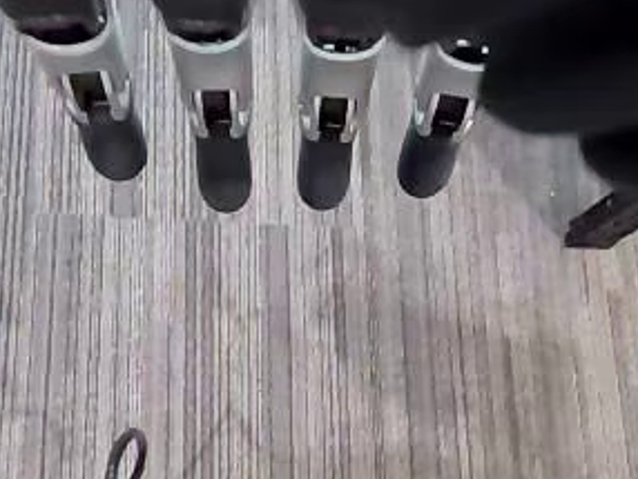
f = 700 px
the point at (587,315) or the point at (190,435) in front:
The point at (190,435)
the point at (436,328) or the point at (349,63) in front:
The point at (349,63)
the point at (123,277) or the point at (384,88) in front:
The point at (123,277)
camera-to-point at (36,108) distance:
0.659 m
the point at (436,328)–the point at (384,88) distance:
0.258 m
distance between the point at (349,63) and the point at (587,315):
0.608 m
